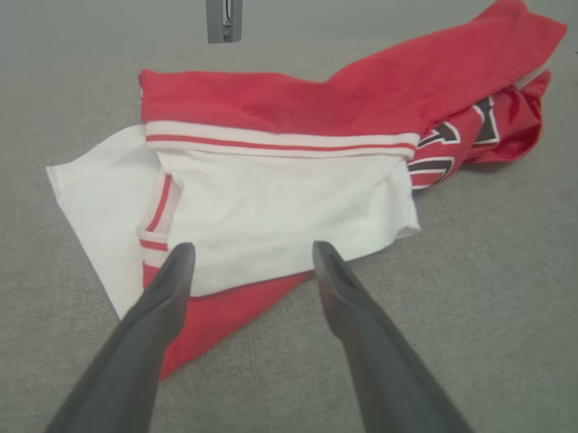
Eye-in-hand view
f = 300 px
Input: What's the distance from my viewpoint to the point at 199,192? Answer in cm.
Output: Roughly 14.9 cm from the viewpoint.
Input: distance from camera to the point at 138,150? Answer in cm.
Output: Looks like 18.1 cm.
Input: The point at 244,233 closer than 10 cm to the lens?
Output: Nope
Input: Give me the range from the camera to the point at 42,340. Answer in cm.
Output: I'd say 12.3 cm.
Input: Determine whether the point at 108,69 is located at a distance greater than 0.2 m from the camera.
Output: Yep
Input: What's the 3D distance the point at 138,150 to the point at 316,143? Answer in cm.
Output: They're about 11.2 cm apart.
